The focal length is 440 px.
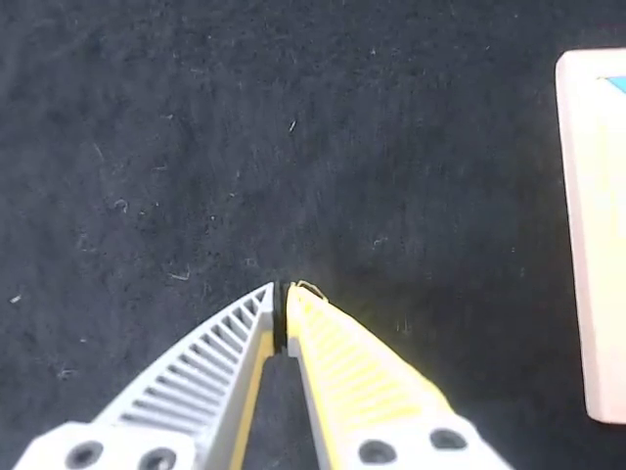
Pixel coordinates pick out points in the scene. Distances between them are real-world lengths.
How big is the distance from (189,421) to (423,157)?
0.120 m

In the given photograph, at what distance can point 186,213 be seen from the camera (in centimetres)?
16.5

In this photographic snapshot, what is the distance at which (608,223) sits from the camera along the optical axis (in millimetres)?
147

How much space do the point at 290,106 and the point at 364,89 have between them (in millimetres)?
29

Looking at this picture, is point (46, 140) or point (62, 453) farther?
point (46, 140)

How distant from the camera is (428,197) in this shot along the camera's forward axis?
0.520 ft

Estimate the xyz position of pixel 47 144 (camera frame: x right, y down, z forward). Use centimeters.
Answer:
(-10.0, -3.3, 17.5)

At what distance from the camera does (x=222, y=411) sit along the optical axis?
0.082 metres

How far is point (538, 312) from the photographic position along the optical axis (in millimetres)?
148

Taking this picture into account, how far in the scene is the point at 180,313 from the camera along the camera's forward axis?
0.522ft

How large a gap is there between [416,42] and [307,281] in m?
0.099

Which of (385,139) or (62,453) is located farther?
(385,139)

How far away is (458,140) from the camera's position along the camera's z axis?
161mm

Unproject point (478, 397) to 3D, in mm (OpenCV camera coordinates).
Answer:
(57, 54, 145)

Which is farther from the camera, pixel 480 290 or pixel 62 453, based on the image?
pixel 480 290

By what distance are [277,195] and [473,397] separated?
9.5cm

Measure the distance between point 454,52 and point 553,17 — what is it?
0.039 metres

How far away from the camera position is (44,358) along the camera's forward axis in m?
0.161

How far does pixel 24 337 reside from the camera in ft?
0.534

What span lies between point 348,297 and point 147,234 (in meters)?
0.077

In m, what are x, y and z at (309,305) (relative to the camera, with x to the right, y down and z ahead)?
(0.002, 0.021, 0.123)
